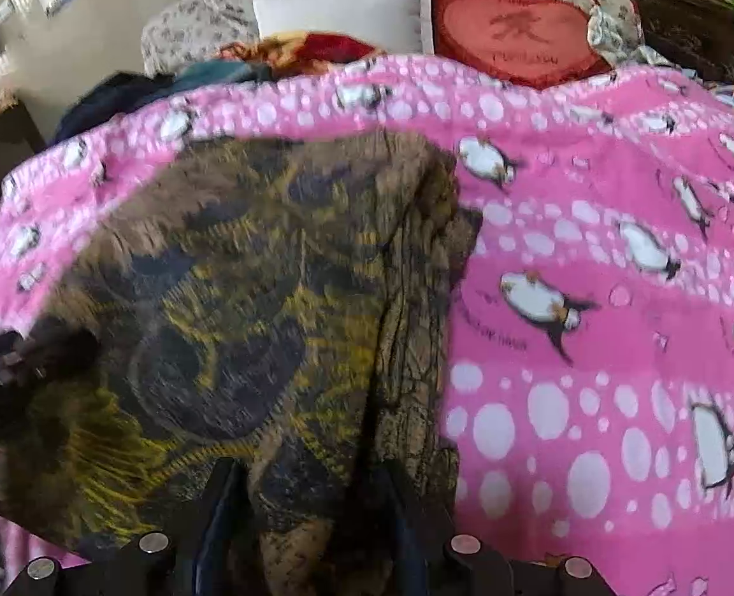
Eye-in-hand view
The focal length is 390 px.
In terms of depth, which comes first from the camera: the point at (499,510) or the point at (301,260)?

The point at (499,510).

In terms of depth, which comes first from the camera: the point at (39,381) or the point at (251,141)?

The point at (39,381).

In terms of depth, which comes first from the camera: the point at (14,145) or the point at (544,570)?

The point at (544,570).

Estimate the camera's range to the point at (49,186). Roughly is fine.

Around 365 mm.

Distance, the point at (301,260) to the point at (49,186)? Roughly is fine.

Around 453 mm.

For the log: distance between the point at (251,141) and the point at (39,381)? Roughly is fine.

Around 202 mm.

Kindly provide the distance between the point at (14,145) and the point at (499,510). Roughly is fine.

Around 2139 mm.

